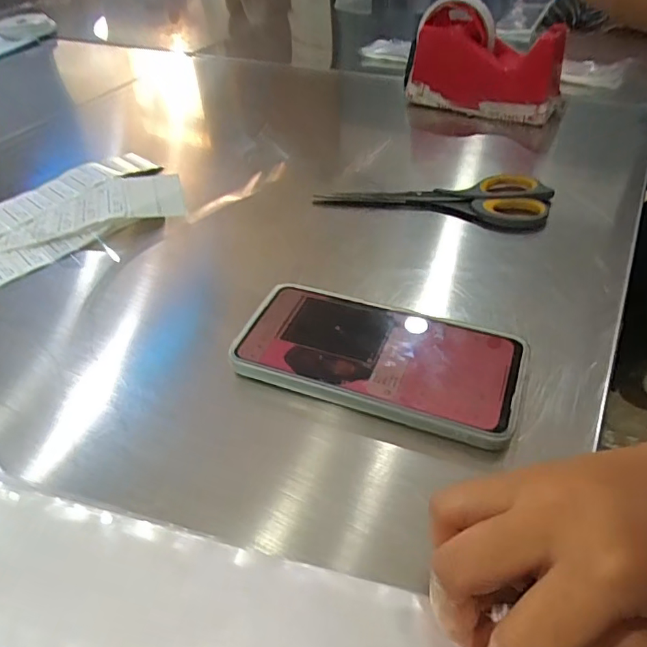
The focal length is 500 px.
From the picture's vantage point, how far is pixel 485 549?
170 millimetres

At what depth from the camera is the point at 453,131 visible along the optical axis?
0.596 metres

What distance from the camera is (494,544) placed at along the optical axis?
170mm

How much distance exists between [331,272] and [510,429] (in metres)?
0.307

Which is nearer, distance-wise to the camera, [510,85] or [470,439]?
[470,439]

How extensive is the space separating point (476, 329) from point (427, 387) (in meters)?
0.057

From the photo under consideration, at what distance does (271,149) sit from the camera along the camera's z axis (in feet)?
3.248

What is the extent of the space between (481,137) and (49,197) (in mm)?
437

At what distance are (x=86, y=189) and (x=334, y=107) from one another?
1.515ft

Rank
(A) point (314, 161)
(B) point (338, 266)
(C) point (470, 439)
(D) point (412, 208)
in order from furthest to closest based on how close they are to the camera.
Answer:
1. (A) point (314, 161)
2. (B) point (338, 266)
3. (D) point (412, 208)
4. (C) point (470, 439)

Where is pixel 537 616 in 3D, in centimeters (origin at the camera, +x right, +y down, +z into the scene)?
(6.6, 9.1, 15.4)

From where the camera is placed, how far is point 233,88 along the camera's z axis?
0.854 metres

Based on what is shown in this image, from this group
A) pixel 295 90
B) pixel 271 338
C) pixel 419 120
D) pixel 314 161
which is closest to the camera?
pixel 271 338

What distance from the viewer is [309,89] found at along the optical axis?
0.769 meters

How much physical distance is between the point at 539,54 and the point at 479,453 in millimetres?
461

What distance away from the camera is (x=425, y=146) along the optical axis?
0.516 metres

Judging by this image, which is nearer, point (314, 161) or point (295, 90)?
point (295, 90)

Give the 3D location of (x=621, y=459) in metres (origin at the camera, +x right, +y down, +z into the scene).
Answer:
(0.115, 0.053, 0.194)

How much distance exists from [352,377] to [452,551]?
12.6 centimetres

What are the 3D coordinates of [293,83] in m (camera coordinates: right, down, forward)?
(-0.045, -0.363, 0.764)

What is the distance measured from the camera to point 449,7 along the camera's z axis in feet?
1.824

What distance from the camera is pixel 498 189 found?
44.3 cm

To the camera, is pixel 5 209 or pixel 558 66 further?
pixel 558 66
